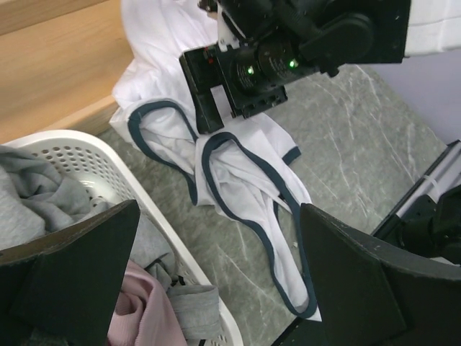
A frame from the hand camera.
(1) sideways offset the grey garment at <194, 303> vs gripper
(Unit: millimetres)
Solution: Probably 28 mm to the left.
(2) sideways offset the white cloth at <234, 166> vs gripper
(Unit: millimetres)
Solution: Probably 11 mm to the right.
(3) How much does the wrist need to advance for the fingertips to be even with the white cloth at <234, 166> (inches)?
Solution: I'd say 7.9 in.
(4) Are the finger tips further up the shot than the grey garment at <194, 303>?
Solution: Yes.
